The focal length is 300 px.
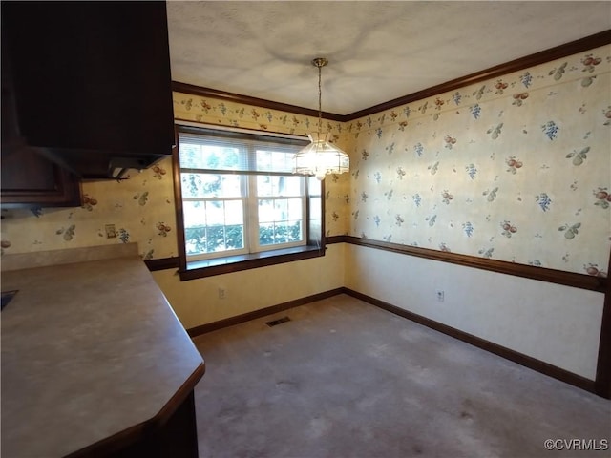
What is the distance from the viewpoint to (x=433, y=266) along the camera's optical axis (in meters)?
3.04

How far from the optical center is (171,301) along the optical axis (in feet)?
9.26

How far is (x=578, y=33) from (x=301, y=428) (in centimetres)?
309

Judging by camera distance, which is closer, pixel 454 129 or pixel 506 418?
pixel 506 418

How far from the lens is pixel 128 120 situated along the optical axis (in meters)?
0.82

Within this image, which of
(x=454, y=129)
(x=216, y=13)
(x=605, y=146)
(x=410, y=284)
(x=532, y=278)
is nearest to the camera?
(x=216, y=13)

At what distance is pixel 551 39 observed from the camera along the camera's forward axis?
200cm

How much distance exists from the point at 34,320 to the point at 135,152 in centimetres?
92

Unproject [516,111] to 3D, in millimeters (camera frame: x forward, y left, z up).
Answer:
(2357, -1681, 941)

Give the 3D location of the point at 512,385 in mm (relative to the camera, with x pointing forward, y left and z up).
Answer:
(2186, -1530, -1156)

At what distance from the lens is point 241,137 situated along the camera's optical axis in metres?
3.14

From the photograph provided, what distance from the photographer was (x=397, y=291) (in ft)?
11.3

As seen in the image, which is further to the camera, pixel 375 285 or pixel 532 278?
pixel 375 285

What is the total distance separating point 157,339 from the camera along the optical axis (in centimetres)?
102

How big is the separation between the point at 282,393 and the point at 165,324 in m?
1.33

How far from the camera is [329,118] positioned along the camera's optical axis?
3.77 m

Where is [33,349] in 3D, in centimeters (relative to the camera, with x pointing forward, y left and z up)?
(95, 87, -39)

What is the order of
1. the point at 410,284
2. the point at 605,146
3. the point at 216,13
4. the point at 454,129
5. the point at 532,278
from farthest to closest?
the point at 410,284, the point at 454,129, the point at 532,278, the point at 605,146, the point at 216,13

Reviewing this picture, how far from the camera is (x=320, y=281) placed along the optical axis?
388cm

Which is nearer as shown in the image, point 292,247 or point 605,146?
point 605,146

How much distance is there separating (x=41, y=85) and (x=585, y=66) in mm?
2975

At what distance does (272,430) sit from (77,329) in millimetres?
1272

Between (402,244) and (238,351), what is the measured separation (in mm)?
2052
